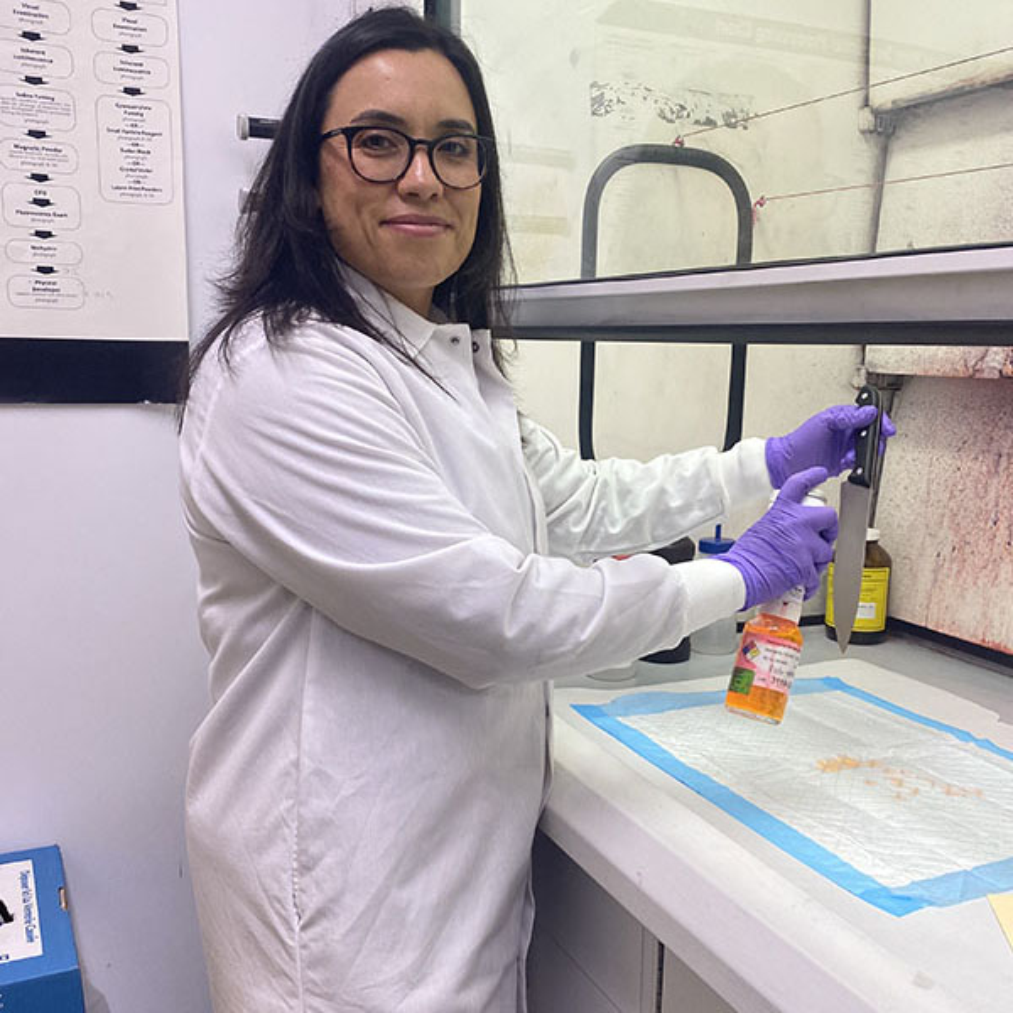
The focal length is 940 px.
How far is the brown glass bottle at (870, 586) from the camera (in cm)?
151.1
